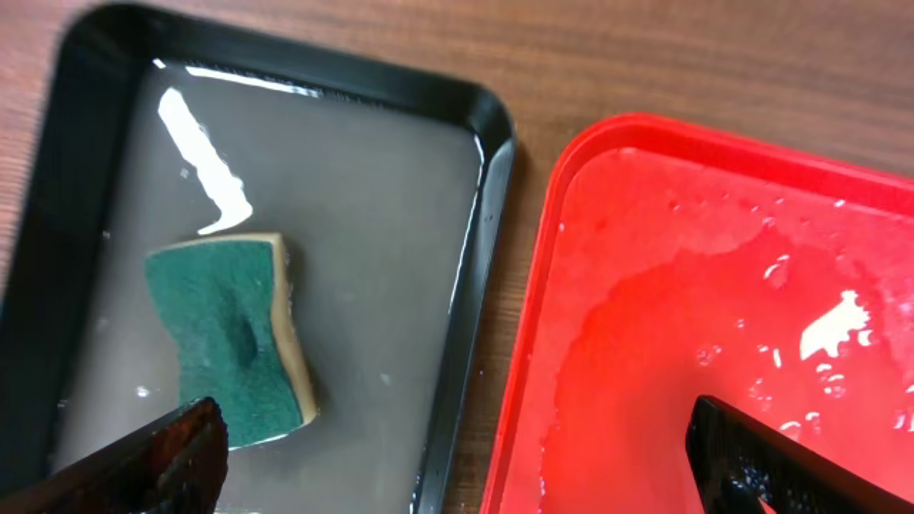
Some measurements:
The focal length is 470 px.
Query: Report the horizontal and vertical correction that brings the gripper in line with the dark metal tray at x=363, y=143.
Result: Move the gripper 0.047 m left and 0.022 m up.
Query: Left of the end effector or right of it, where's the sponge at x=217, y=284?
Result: From what I can see, left.
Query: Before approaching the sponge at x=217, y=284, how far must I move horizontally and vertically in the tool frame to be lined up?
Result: The sideways and vertical offset from the gripper's axis to the sponge at x=217, y=284 is 0.100 m left and 0.023 m down.
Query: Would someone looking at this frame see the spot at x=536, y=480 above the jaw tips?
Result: No.
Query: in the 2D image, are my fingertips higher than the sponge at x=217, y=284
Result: No.
